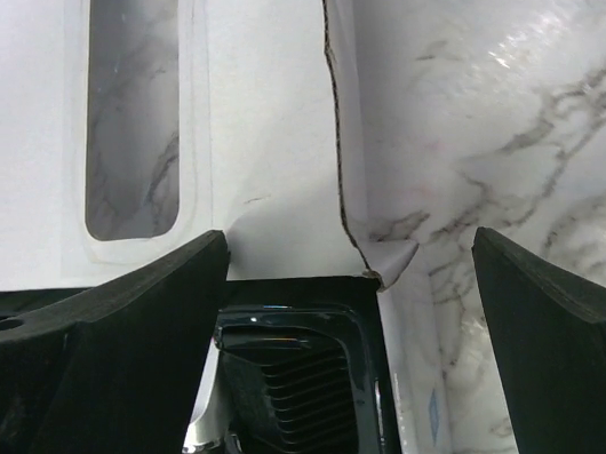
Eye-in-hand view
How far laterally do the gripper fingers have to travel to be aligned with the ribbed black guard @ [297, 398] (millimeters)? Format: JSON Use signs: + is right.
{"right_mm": -19}
